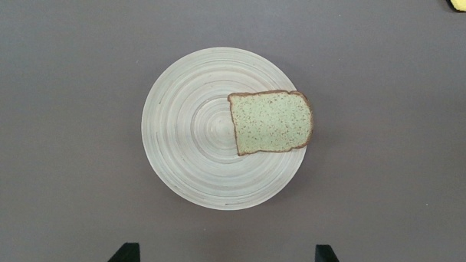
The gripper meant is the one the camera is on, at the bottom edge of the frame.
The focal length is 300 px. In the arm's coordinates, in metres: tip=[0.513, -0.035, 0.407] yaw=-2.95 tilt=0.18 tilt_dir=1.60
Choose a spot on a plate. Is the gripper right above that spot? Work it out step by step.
Plate: at (188, 135)
Spot straight below the gripper: (247, 116)
Error right in the image ≈ -0.113 m
Error up in the image ≈ -0.037 m
Image right, in the arm's axes = (cos(yaw), sin(yaw)) = (cos(-2.95), sin(-2.95)) = (-0.982, -0.190)
Image up, in the arm's axes = (-sin(yaw), cos(yaw)) = (0.190, -0.982)
Move = error right * image right + error up * image up = -0.113 * (-0.982, -0.190) + (-0.037) * (0.190, -0.982) = (0.104, 0.058) m
New position = tip + move = (0.513, -0.035) + (0.104, 0.058) = (0.617, 0.023) m
Length of the move = sqrt(0.104^2 + 0.058^2) = 0.119 m
Lined up (within 0.02 m)? 0.119 >= 0.02, so no
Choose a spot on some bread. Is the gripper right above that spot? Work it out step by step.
Bread: at (273, 121)
Spot straight below the gripper: (247, 116)
Error right in the image ≈ 0.045 m
Error up in the image ≈ -0.006 m
Image right, in the arm's axes = (cos(yaw), sin(yaw)) = (cos(-2.95), sin(-2.95)) = (-0.982, -0.190)
Image up, in the arm's axes = (-sin(yaw), cos(yaw)) = (0.190, -0.982)
Move = error right * image right + error up * image up = 0.045 * (-0.982, -0.190) + (-0.006) * (0.190, -0.982) = (-0.045, -0.003) m
New position = tip + move = (0.513, -0.035) + (-0.045, -0.003) = (0.468, -0.038) m
Length of the move = sqrt((-0.045)^2 + (-0.003)^2) = 0.045 m
Lined up (within 0.02 m)? 0.045 >= 0.02, so no
